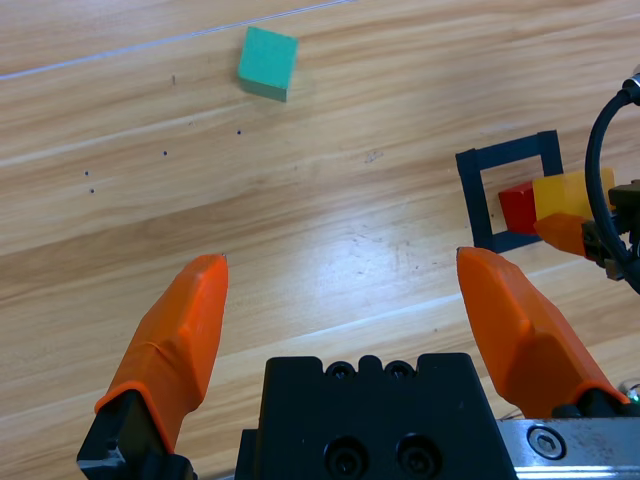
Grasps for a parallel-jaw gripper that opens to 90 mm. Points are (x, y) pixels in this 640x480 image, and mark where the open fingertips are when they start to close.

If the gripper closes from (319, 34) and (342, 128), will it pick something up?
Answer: No

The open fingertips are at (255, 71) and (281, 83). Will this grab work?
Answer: No

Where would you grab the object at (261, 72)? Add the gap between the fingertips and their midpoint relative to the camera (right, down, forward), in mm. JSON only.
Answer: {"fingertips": [[233, 61], [305, 81]], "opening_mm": 63, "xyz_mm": [-42, -147, 334]}

